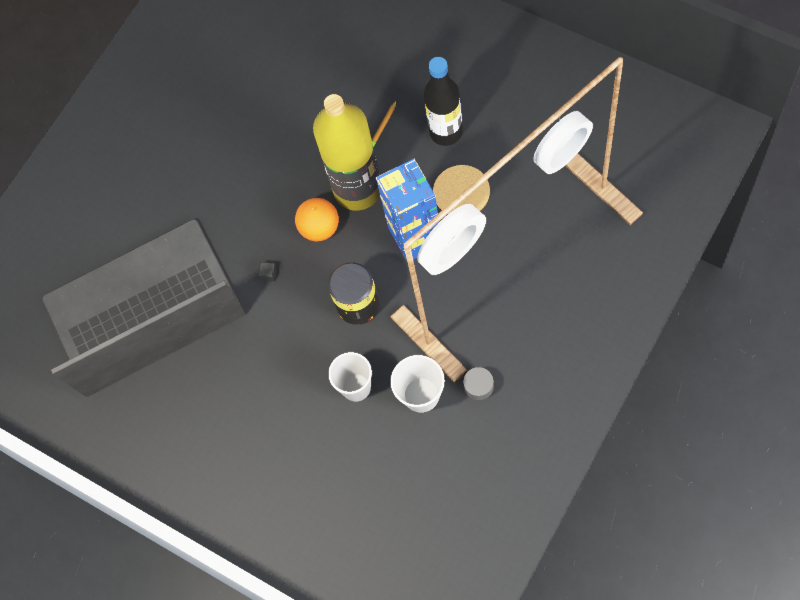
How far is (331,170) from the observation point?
2167mm

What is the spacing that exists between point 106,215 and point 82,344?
0.25 m

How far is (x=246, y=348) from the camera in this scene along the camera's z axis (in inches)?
87.79

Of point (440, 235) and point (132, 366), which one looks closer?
point (440, 235)

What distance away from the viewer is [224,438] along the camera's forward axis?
2178 mm

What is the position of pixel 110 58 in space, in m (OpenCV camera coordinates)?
(-0.545, -0.454, 2.454)

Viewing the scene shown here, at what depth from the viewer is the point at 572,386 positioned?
7.071 ft

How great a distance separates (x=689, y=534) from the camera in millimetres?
2757

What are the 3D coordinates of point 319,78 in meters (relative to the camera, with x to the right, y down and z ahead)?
(-0.148, -0.407, 2.398)

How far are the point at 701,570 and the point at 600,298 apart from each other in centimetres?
82.8

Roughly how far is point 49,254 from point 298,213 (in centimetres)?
46.2

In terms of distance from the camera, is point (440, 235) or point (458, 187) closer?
point (440, 235)

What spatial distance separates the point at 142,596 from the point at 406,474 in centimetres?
95.8

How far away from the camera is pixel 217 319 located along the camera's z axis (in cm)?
219.5

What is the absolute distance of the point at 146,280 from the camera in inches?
89.65

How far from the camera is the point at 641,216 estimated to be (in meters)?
2.25
